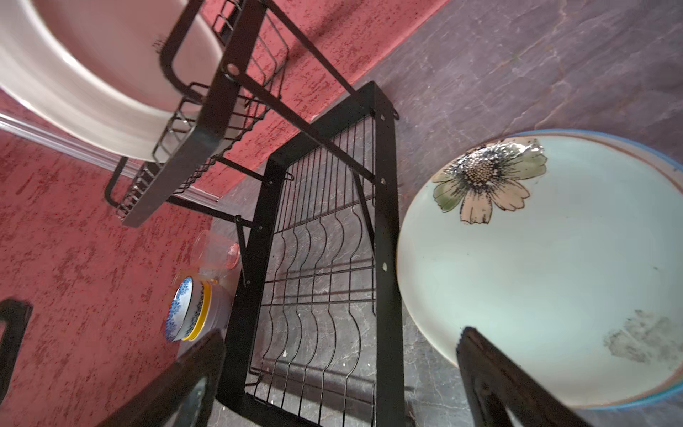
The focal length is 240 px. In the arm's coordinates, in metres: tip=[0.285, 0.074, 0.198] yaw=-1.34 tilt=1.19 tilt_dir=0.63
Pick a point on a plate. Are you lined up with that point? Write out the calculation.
Plate: at (546, 260)
Spot straight below the gripper: (483, 357)
Offset right in the image: about 0.069 m
Offset up in the image: about 0.062 m
Image right, in the arm's axes = (cos(yaw), sin(yaw)) = (cos(-1.34), sin(-1.34)) = (0.229, -0.973)
Image up, in the arm's axes = (-sin(yaw), cos(yaw)) = (0.973, 0.229)
Move = offset right * image right + offset up * image up = 0.069 * (0.229, -0.973) + 0.062 * (0.973, 0.229) = (0.076, -0.053) m
Target = tip + move = (0.285, 0.074) + (0.076, -0.053) = (0.361, 0.021) m
Distance to move = sqrt(0.076^2 + (-0.053)^2) = 0.093 m
Lined up (within 0.02 m)? 0.093 >= 0.02, so no
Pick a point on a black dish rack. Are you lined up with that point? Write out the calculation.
Black dish rack: at (318, 288)
Spot straight below the gripper: (483, 357)
Offset right in the image: about -0.191 m
Offset up in the image: about 0.087 m
Image right, in the arm's axes = (cos(yaw), sin(yaw)) = (cos(-1.34), sin(-1.34)) = (0.229, -0.973)
Image up, in the arm's axes = (-sin(yaw), cos(yaw)) = (0.973, 0.229)
Move = offset right * image right + offset up * image up = -0.191 * (0.229, -0.973) + 0.087 * (0.973, 0.229) = (0.041, 0.206) m
Target = tip + move = (0.285, 0.074) + (0.041, 0.206) = (0.326, 0.280) m
Distance to move = sqrt(0.041^2 + 0.206^2) = 0.210 m
Lined up (within 0.02 m)? 0.210 >= 0.02, so no
